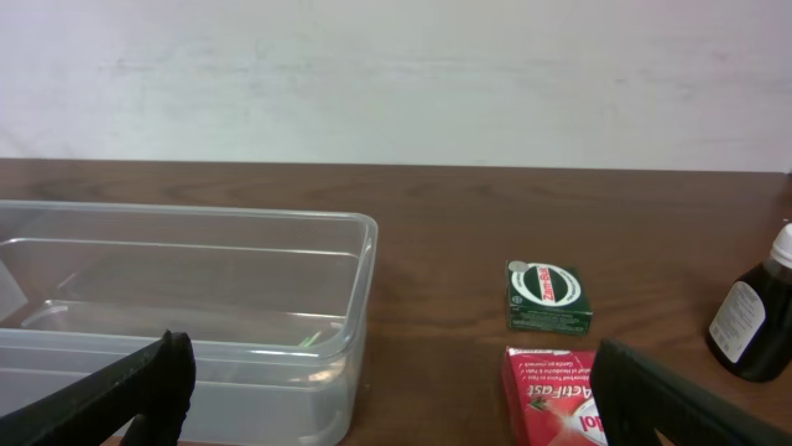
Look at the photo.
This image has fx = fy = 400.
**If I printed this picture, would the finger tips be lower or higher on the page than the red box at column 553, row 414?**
The finger tips are higher in the picture.

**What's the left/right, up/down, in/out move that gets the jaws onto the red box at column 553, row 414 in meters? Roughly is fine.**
Go 0.09 m right, 0.12 m down and 0.09 m forward.

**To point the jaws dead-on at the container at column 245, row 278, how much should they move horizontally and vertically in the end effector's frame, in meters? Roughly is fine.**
To line the gripper up with the container at column 245, row 278 in its own frame, it should move 0.12 m left and 0.11 m down.

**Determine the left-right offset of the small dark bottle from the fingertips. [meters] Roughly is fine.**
About 0.24 m right, I think.

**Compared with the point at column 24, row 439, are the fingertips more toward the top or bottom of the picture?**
The fingertips are closer to the top edge than the point at column 24, row 439.

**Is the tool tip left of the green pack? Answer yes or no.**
yes

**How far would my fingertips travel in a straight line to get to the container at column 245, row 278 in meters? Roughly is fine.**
Around 0.26 m, I'd say.

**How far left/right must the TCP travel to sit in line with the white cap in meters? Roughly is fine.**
My estimate is 0.25 m right.

